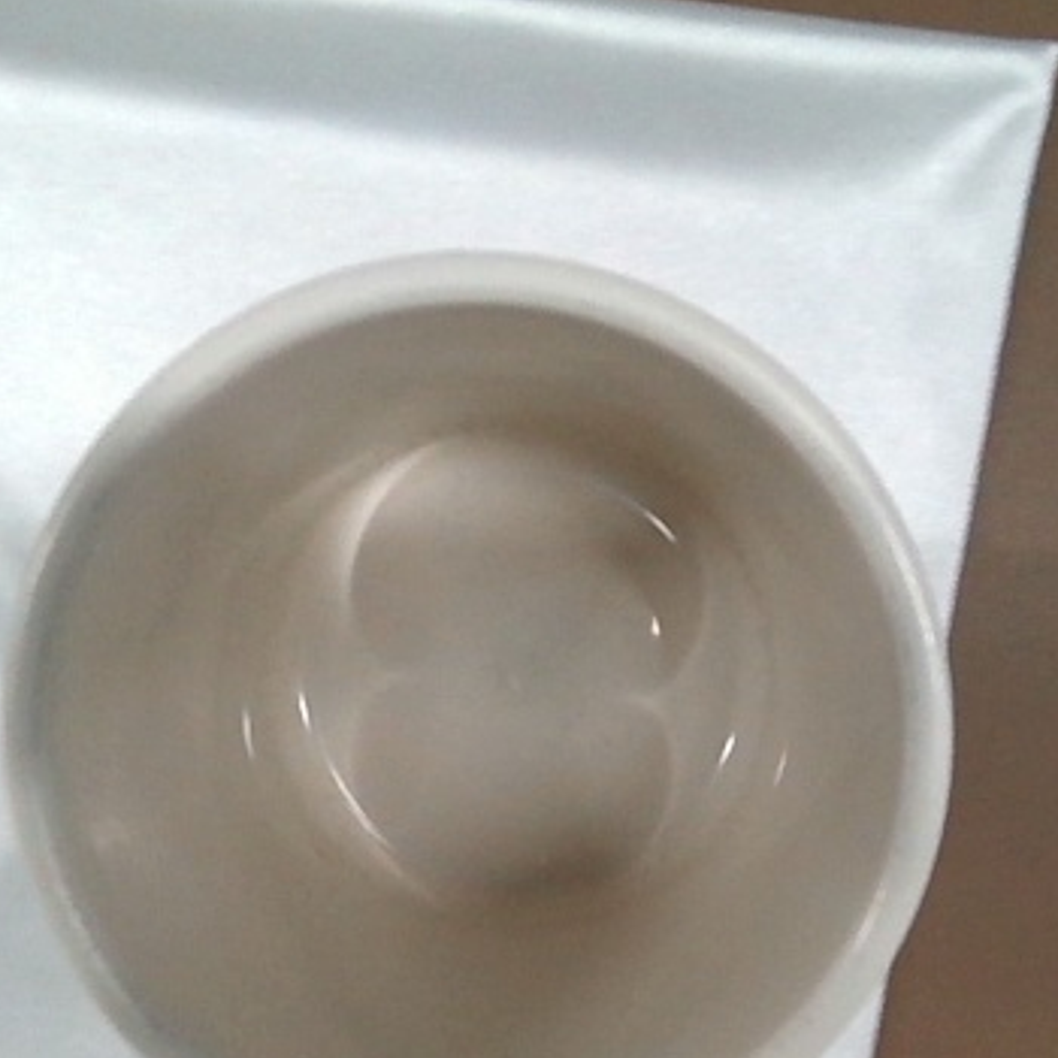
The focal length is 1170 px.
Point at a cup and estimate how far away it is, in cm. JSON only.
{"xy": [476, 705], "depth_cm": 19.5}
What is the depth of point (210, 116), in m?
0.32
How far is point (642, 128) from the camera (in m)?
0.32
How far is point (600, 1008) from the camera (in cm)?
16.0
